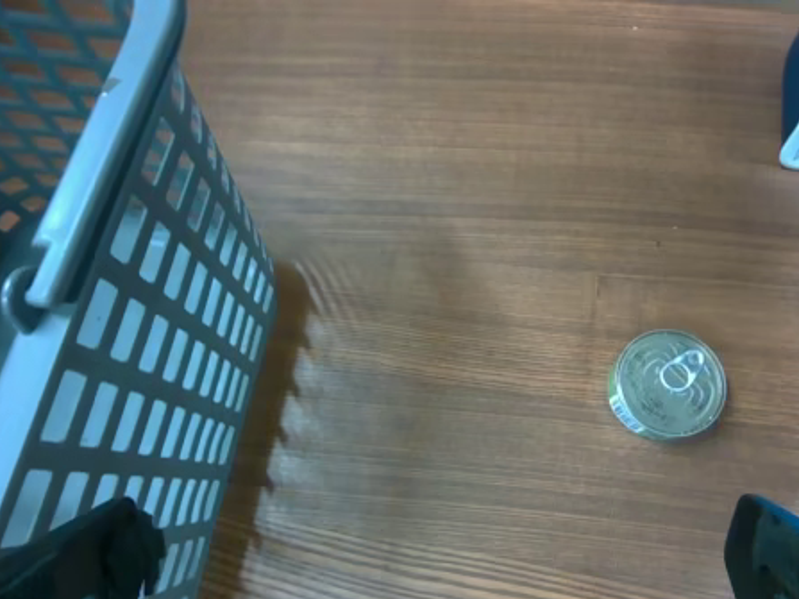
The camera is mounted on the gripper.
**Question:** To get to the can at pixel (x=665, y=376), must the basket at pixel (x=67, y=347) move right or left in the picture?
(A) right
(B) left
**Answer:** A

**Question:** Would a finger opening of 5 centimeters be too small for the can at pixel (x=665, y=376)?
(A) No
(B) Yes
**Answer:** B

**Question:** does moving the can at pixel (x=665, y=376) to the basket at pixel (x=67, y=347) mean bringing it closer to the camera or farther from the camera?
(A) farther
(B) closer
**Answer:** B

